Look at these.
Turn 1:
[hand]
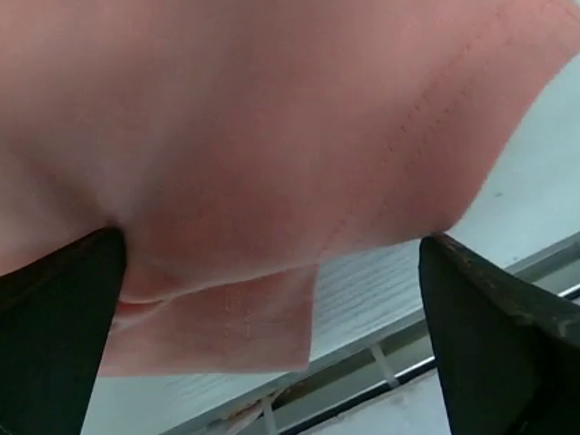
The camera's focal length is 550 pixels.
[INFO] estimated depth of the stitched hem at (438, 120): 144 mm
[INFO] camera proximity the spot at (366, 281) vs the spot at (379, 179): The spot at (379, 179)
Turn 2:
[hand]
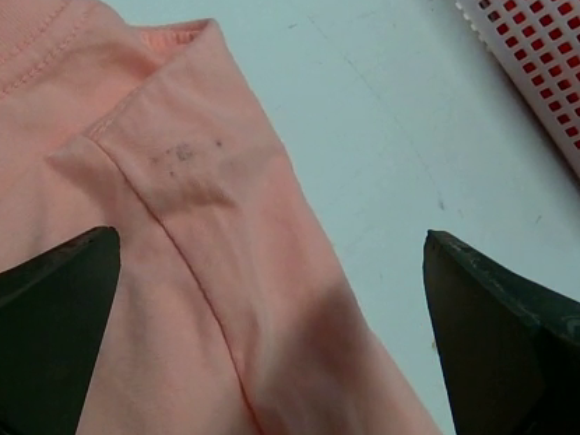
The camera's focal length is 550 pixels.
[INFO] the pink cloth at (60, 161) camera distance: 157 mm
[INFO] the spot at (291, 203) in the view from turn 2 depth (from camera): 205 mm
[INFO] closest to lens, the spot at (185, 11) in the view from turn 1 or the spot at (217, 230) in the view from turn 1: The spot at (185, 11) in the view from turn 1
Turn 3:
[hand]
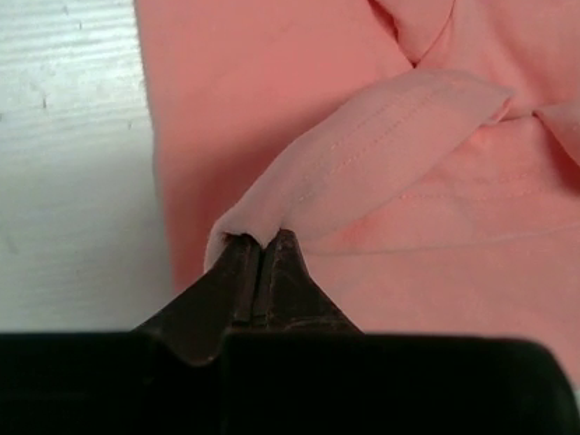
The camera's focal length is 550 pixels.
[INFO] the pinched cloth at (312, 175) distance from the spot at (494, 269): 137 mm
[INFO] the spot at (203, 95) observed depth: 240 mm
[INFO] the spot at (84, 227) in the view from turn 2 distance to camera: 159 mm
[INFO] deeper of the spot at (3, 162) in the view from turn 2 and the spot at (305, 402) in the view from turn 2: The spot at (305, 402) in the view from turn 2
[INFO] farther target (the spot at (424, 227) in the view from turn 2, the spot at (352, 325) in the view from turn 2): The spot at (424, 227) in the view from turn 2
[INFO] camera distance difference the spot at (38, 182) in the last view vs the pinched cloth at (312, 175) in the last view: 74 mm
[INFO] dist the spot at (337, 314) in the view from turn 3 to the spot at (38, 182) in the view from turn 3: 184 mm
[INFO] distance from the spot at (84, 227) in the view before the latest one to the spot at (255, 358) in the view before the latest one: 67 mm
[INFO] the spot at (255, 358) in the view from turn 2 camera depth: 179 mm
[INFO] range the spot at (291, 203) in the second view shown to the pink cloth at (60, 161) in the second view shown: 83 mm
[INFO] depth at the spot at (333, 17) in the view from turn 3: 247 mm
